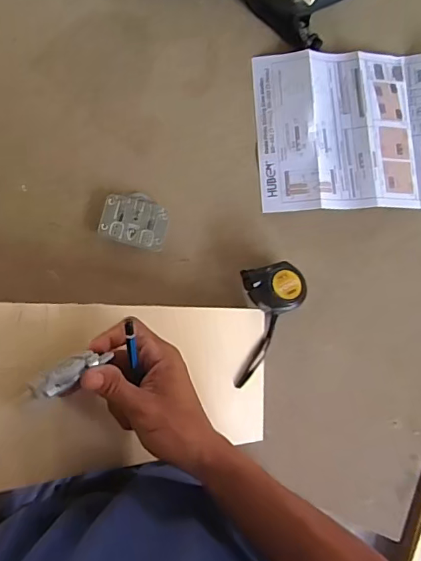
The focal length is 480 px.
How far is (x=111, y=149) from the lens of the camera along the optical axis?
58.6cm

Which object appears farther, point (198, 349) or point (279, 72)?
point (279, 72)

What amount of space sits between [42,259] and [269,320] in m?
0.285

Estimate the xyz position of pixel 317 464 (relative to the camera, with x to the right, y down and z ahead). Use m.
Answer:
(0.122, 0.214, 0.608)

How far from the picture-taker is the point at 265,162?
0.622 metres

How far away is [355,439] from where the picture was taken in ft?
2.018

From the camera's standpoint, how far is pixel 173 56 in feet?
1.985

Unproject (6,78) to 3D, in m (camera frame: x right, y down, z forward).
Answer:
(-0.260, -0.258, 0.571)

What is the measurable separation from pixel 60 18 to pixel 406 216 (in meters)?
0.516

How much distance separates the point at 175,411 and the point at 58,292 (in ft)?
0.803

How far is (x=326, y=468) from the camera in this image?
61.0 centimetres

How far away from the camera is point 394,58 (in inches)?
26.23

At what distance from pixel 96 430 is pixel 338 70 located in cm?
53.4

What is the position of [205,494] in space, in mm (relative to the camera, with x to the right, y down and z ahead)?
(-6, 183, 435)

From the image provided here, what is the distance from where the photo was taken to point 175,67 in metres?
0.604

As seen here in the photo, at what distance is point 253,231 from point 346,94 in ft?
0.721

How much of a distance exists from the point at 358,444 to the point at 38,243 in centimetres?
45.2

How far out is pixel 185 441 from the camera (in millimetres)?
390

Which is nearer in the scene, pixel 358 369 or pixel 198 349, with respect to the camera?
pixel 198 349

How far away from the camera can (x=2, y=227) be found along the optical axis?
21.92 inches
